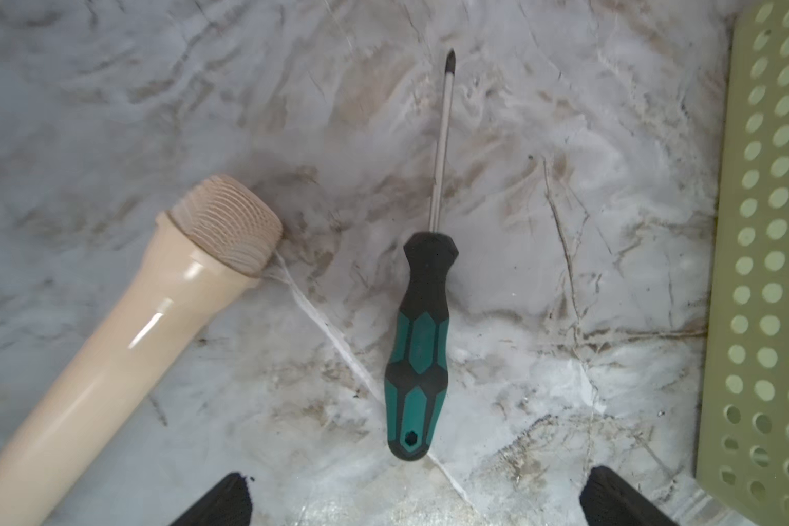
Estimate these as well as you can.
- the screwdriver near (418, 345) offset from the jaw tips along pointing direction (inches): 3.0
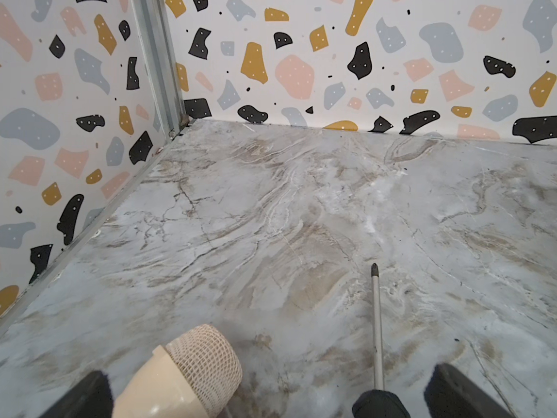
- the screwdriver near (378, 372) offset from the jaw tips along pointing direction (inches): 2.8
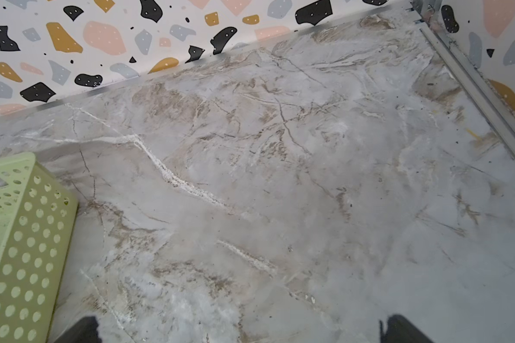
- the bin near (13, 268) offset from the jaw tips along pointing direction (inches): 5.3
